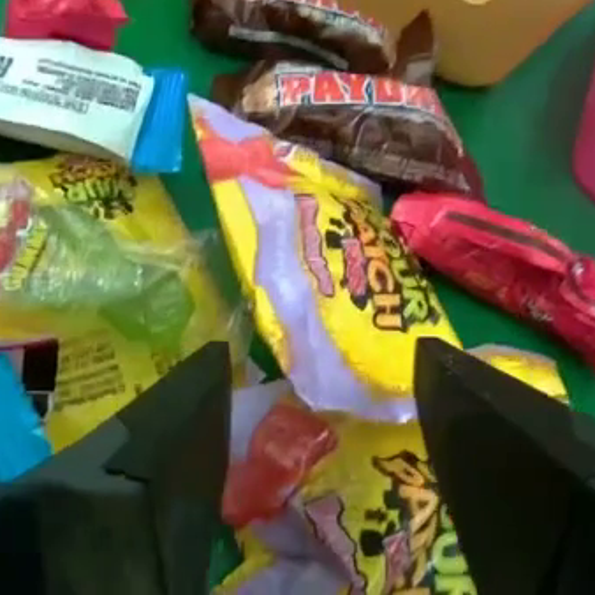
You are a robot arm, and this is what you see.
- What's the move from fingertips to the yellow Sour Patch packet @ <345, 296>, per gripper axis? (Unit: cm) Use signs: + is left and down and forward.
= [-0.8, -0.7, 2.2]
